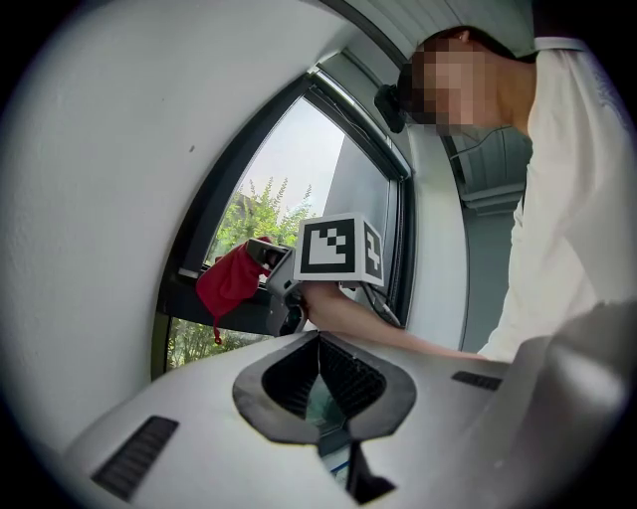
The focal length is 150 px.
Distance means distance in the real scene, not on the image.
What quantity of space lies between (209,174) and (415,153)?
3.755 ft

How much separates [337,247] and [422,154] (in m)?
1.083

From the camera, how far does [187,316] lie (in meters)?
0.195

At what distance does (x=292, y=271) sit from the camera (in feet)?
0.483

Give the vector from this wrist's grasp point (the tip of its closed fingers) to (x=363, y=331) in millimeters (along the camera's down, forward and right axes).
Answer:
(23, 31, 40)

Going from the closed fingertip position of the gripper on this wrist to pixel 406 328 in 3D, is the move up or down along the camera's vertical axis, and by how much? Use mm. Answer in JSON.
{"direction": "down", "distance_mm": 248}

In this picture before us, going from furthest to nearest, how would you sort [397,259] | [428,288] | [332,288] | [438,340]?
[397,259], [428,288], [438,340], [332,288]

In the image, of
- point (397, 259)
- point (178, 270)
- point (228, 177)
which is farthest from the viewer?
point (397, 259)

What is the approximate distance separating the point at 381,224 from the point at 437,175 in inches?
16.69

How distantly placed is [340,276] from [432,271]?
628 millimetres

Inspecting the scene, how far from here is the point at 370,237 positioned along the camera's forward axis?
0.480ft

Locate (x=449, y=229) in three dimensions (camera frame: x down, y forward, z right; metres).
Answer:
(-0.122, 0.524, 0.574)

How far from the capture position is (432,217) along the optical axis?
0.603 m

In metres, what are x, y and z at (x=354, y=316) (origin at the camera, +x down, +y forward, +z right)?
(0.062, 0.148, 0.039)

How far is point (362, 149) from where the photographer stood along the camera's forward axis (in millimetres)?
656

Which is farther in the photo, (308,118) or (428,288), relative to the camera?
(308,118)

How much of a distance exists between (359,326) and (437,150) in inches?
43.11

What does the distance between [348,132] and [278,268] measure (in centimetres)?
75.5

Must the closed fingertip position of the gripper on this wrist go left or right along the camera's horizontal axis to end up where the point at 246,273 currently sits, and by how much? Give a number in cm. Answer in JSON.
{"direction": "left", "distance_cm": 12.2}

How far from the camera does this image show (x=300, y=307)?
0.164 meters

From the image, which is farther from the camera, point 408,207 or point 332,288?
point 408,207

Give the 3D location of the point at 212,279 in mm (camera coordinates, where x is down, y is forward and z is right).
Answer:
(38, 219, -175)

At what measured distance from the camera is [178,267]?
0.184 m

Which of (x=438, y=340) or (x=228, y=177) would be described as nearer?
(x=228, y=177)

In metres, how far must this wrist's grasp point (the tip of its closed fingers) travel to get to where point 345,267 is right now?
0.049

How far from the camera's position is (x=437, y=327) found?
451 millimetres

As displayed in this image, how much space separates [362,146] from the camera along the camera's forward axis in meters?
0.629
